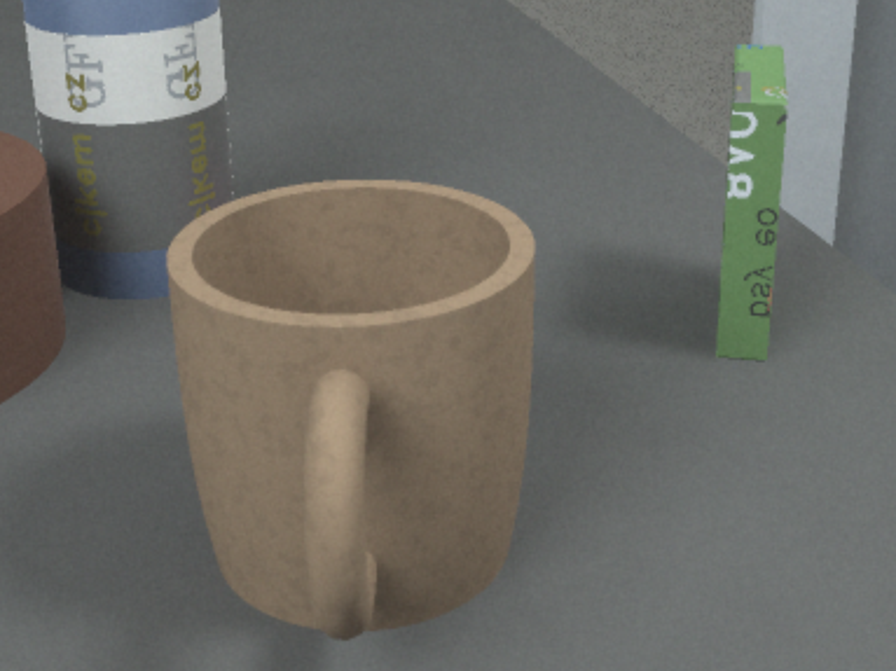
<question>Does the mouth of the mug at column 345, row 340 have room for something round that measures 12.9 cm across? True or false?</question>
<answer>false</answer>
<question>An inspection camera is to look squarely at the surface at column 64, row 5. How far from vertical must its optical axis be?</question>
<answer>90 deg</answer>
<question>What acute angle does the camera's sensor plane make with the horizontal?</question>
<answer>63 deg</answer>
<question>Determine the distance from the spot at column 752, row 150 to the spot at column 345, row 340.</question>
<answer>14.5 cm</answer>
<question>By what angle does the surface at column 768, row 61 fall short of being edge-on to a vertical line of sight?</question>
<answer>89 deg</answer>
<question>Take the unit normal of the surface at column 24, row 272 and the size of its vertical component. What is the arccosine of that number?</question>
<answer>90 deg</answer>
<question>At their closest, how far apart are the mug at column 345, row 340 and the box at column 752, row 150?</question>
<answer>8.2 cm</answer>
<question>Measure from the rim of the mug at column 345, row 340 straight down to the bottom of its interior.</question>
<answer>6.4 cm</answer>
